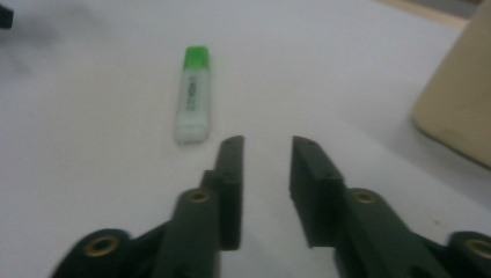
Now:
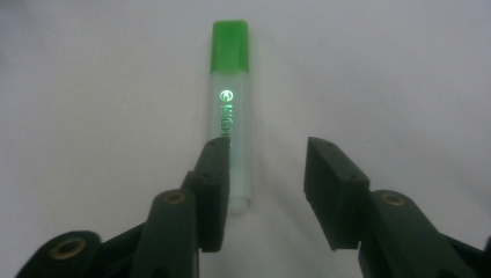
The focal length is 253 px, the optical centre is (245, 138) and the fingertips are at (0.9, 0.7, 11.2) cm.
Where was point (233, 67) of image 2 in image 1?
[198, 66]
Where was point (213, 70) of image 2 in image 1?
[184, 69]
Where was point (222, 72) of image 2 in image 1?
[191, 68]
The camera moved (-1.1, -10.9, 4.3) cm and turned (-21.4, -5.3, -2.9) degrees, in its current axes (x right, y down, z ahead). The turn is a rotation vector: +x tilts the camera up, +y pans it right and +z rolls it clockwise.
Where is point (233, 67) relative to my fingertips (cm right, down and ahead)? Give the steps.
Same point in image 1: (198, 66)
Lens distortion: small
Corrected for the turn = (198, 66) rotated by (21.4, 5.3, 2.9) degrees = (222, -55)
Shift in y = -55 - 67 = -122 px
Pixels from centre = -55 - 138 = -193 px
Depth = (focal length · move down - pixels from centre · move ahead) / shift = (253 · (-10.9) - (-193) · 4.3) / (-122) = (-2757.7 - (-829.9)) / (-122) = -1927.8 / (-122) = 15.8 cm
Right of the camera = (x - centre x) · depth / focal length = (233 - 245) · 15.8 / 253 = -0.7 cm
Down from the camera = (y - centre y) · depth / focal length = (67 - 138) · 15.8 / 253 = -4.4 cm
From the fingertips = (right, down, depth) - fingertips = (-0.7, -4.4, 15.8) - (0.9, 0.7, 11.2) = (-1.6, -5.1, 4.6) cm
Between the fingers? no
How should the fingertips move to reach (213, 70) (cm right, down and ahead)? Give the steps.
Same point in image 1: (184, 69)
Lens distortion: small
Corrected for the turn = (184, 69) rotated by (21.4, 5.3, 2.9) degrees = (206, -51)
Shift in y = -51 - 70 = -121 px
Pixels from centre = -51 - 138 = -189 px
Depth = (focal length · move down - pixels from centre · move ahead) / shift = (253 · (-10.9) - (-189) · 4.3) / (-121) = (-2757.7 - (-812.7)) / (-121) = -1945 / (-121) = 16.1 cm
Right of the camera = (x - centre x) · depth / focal length = (213 - 245) · 16.1 / 253 = -2.0 cm
Down from the camera = (y - centre y) · depth / focal length = (70 - 138) · 16.1 / 253 = -4.3 cm
From the fingertips = (right, down, depth) - fingertips = (-2.0, -4.3, 16.1) - (0.9, 0.7, 11.2) = (-2.9, -5.0, 4.9) cm
Between the fingers? no
